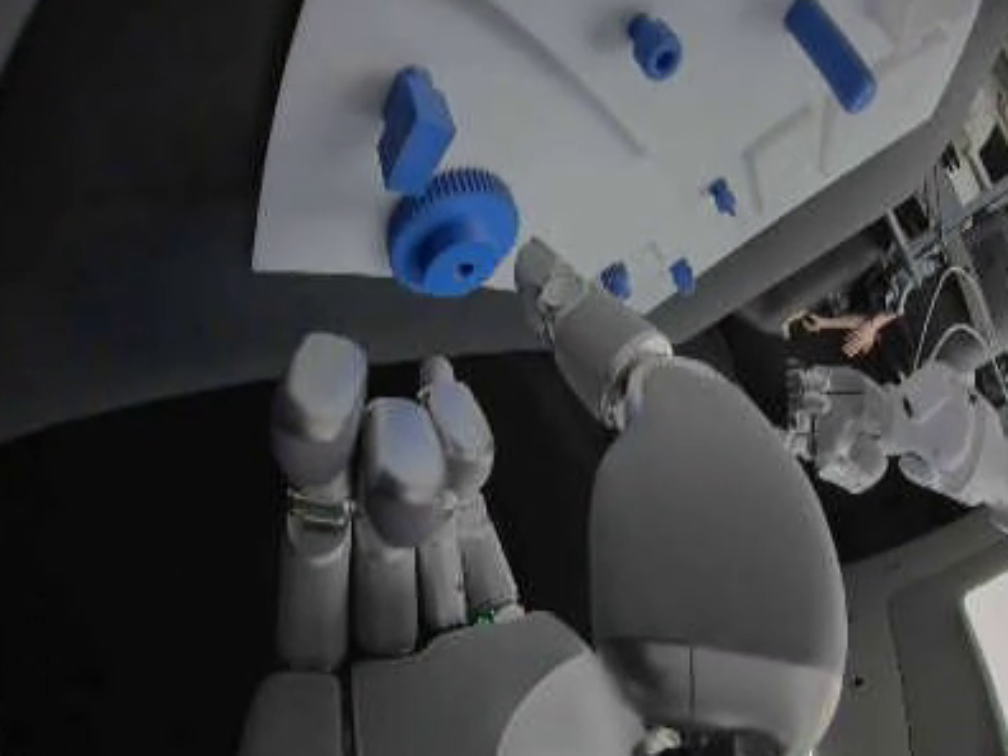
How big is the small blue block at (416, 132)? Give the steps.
Physical size ≈ 3.0 cm
Opposite edges: (408, 194), (425, 73)
Size in pixels = sqrt((425 - 408)^2 + (194 - 73)^2) = 122 px
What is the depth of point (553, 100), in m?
0.11
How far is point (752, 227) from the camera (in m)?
0.28
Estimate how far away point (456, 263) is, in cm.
13.9
